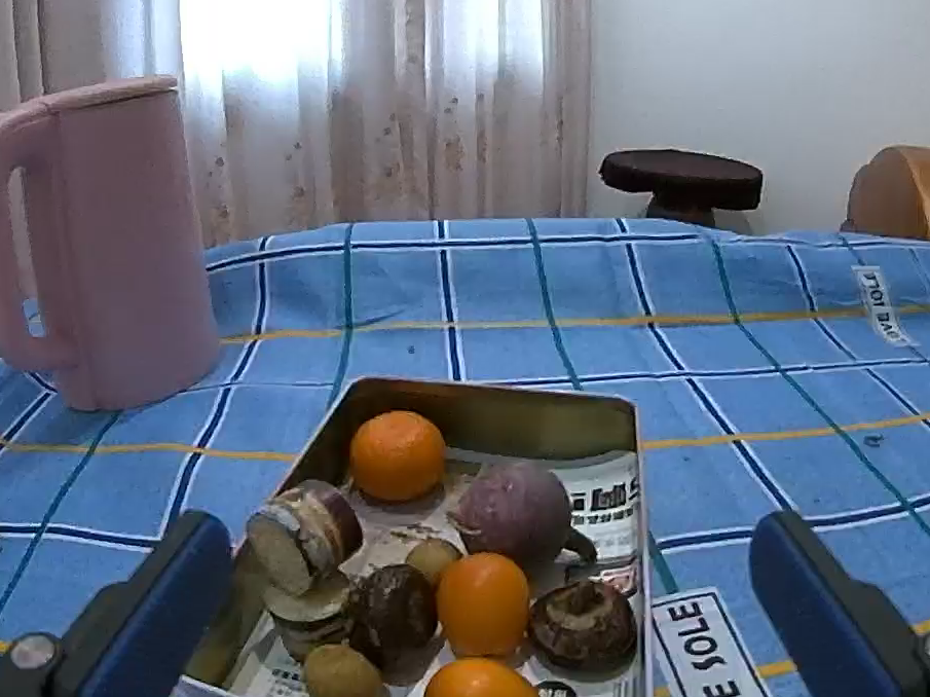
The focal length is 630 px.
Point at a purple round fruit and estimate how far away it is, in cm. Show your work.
Pixel: (514, 511)
Edges: (488, 463), (542, 570)
Span in pixels = sqrt((542 - 488)**2 + (570 - 463)**2) = 120 px
Physical span ~ 5.0 cm
Depth = focal length * physical span / span in pixels = 630 * 5.0 / 120 = 26.2 cm
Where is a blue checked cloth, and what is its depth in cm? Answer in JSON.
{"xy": [507, 303], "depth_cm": 49.1}
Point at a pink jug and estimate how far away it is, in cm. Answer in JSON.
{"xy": [96, 272], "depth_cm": 34.2}
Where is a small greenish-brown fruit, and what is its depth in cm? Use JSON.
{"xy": [344, 684], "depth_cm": 18.2}
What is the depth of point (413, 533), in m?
0.284
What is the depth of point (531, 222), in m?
0.535
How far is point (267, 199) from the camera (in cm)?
126.0
